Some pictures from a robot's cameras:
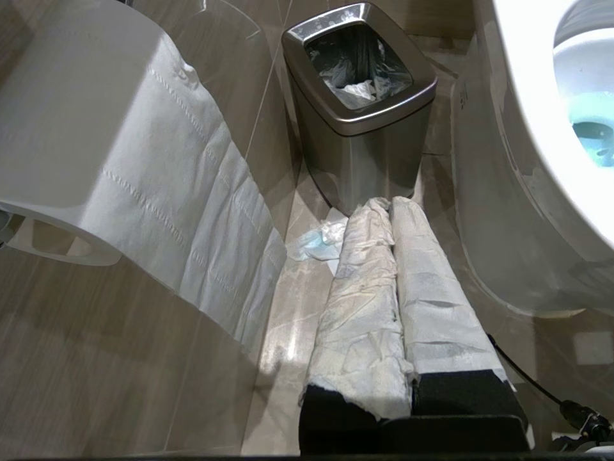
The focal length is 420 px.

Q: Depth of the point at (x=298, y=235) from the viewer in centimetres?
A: 81.2 centimeters
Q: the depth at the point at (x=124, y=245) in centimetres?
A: 17.9 centimeters
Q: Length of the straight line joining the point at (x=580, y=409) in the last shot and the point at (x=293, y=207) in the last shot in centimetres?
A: 58.3 centimeters
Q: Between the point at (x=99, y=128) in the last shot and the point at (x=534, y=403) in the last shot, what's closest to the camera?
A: The point at (x=99, y=128) in the last shot
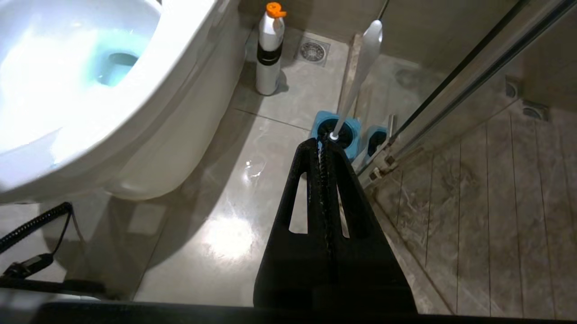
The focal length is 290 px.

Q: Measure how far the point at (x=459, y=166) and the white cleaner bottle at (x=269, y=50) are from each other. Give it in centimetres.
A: 61.5 centimeters
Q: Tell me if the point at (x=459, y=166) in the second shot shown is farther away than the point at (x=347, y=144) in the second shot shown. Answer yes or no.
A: Yes
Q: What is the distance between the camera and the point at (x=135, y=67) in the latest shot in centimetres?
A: 35.5 centimeters
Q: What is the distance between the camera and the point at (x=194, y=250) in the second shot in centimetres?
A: 66.1 centimeters
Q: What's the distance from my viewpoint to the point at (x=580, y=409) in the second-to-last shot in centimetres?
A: 49.7 centimeters
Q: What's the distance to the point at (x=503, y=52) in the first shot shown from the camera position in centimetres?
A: 43.2 centimeters
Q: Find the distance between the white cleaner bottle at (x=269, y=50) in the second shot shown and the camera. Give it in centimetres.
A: 67.6 centimeters
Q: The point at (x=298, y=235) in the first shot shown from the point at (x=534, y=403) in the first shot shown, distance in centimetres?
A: 49.9 centimeters
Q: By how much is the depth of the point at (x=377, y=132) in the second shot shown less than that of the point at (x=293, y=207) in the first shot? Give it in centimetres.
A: 34.0 centimeters
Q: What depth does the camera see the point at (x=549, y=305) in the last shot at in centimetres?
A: 68.0 centimeters
